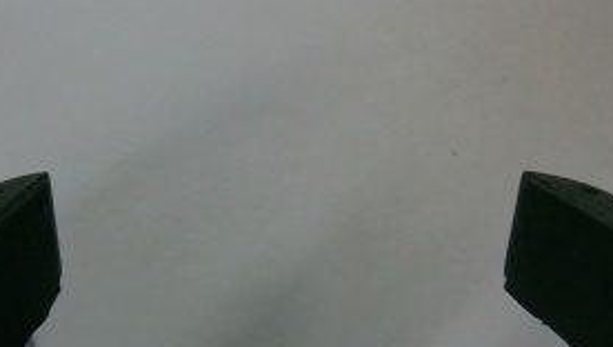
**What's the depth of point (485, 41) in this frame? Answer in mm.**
214 mm.

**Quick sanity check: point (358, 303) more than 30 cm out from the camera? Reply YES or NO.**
NO.

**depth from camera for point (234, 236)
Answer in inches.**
6.5 in.

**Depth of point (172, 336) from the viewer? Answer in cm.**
14.8 cm.

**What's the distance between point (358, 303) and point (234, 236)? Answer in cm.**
4.6 cm.

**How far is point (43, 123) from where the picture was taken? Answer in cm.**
18.4 cm.

